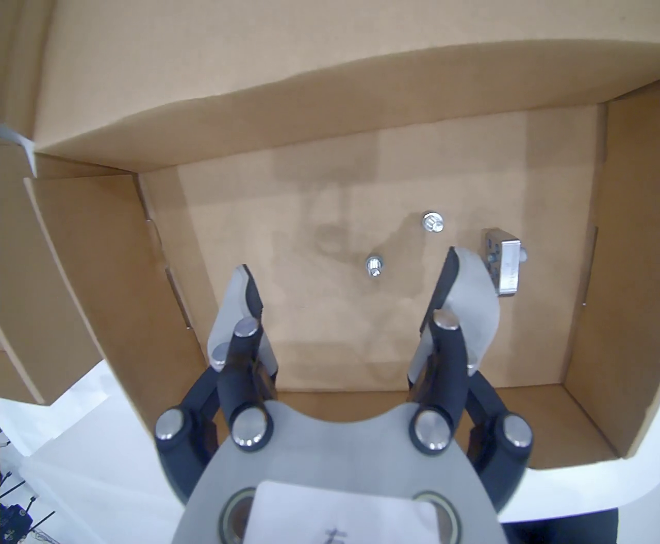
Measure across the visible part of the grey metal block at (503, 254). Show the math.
Actual size ≈ 3.9 cm
Opposite edges: (502, 230), (506, 296)
Size in the image = sqrt((506 - 502)^2 + (296 - 230)^2) = 66 px
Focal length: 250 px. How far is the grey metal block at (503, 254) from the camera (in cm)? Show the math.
Depth = focal length * actual size / size in the image = 250 * 3.9 / 66 = 14.8 cm
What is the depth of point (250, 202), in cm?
16.6
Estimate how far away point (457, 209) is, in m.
0.15
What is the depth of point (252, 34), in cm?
8.5
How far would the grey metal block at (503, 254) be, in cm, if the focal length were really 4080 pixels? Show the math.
Depth = focal length * actual size / size in the image = 4080 * 3.9 / 66 = 241.1 cm
